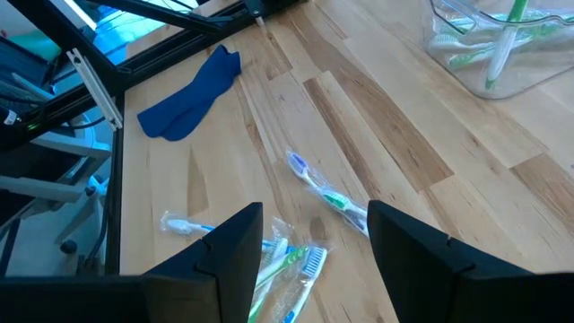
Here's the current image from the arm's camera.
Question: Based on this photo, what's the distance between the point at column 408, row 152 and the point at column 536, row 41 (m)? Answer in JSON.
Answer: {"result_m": 0.207}

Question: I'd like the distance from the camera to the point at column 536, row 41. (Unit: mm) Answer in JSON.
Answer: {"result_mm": 340}

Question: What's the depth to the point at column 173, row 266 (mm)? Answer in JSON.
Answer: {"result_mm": 60}

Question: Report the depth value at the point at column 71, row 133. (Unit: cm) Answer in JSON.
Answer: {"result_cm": 106.8}

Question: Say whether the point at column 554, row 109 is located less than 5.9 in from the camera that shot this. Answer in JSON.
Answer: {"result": false}

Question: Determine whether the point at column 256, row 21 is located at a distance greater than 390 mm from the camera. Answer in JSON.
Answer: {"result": true}

